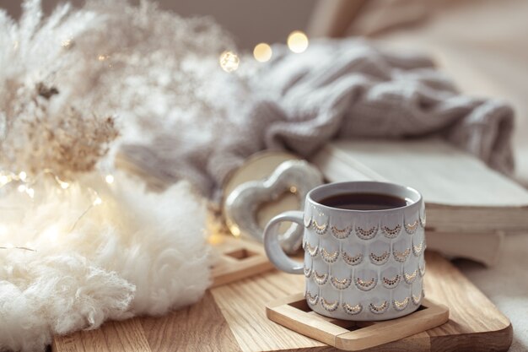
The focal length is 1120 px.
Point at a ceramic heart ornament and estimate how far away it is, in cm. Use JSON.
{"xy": [267, 194], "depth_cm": 98.3}
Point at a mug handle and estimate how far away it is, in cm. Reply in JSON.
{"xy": [276, 245], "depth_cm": 85.9}
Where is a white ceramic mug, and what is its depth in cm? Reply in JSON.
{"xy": [357, 252], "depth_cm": 79.4}
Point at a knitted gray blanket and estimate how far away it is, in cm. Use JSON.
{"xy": [335, 111], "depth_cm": 110.6}
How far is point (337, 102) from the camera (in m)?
1.109
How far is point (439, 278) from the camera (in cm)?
90.7
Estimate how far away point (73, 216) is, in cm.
86.6
